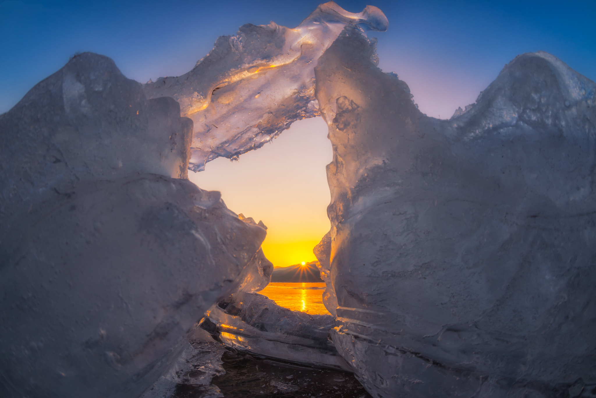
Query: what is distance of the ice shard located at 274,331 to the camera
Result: 96.9 centimetres
